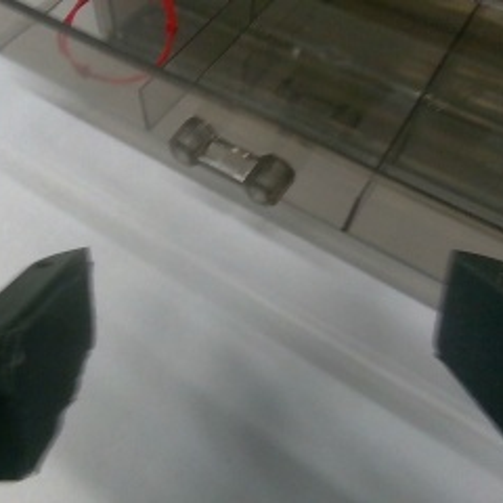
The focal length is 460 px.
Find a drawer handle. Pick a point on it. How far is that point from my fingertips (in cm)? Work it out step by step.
Where the fingertips would meet: at (255, 277), depth ≈ 11.2 cm
Drawer handle: at (200, 149), depth ≈ 12.8 cm
Ahead = object depth − fingertip depth = 12.8 − 11.2 = 1.6 cm
Right of the fingertips ≈ -1.4 cm
Down from the fingertips ≈ -3.5 cm
Straight-line distance = √(ahead² + right² + down²) = √(1.6² + (-1.4)² + (-3.5)²) = 4.1 cm
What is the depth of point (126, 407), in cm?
14.0
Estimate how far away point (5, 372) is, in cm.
6.2
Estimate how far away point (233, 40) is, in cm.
18.4
